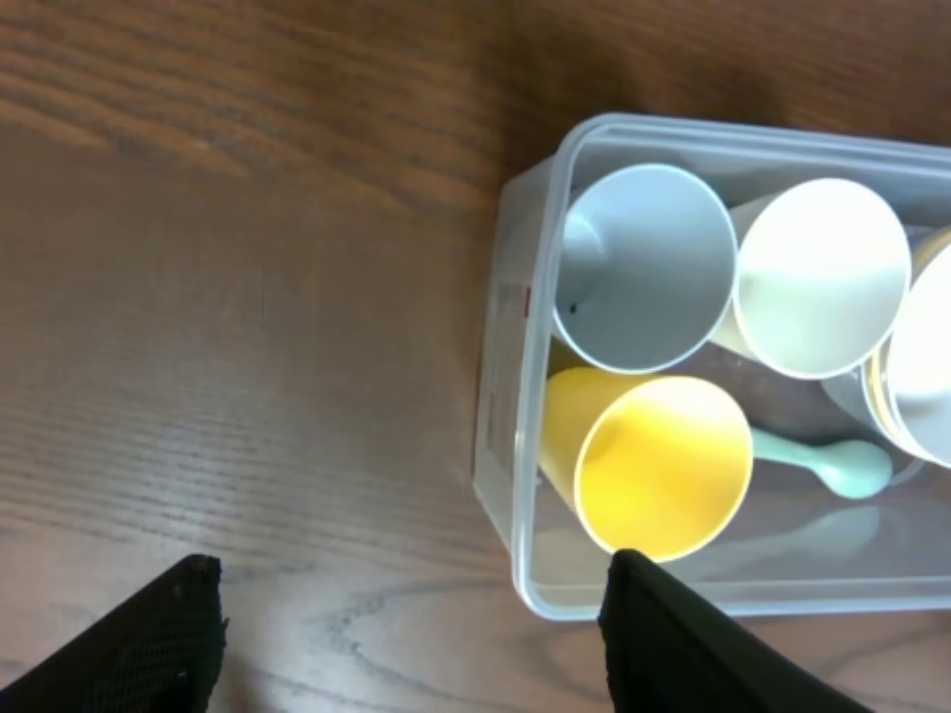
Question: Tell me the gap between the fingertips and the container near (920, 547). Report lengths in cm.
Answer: 39.0 centimeters

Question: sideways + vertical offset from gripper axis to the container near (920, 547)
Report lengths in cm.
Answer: 28.6 centimeters to the right; 17.6 centimeters down

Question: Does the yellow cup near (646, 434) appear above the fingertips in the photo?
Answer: yes

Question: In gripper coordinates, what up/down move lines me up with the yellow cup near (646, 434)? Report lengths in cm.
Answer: 9.2 centimeters down

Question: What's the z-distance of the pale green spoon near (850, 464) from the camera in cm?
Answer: 36.1 centimeters

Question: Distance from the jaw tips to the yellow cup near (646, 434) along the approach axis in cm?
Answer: 18.2 centimeters

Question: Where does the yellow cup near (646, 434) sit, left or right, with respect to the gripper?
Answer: right

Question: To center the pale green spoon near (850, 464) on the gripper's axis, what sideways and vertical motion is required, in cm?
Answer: 25.5 centimeters to the right; 14.2 centimeters down

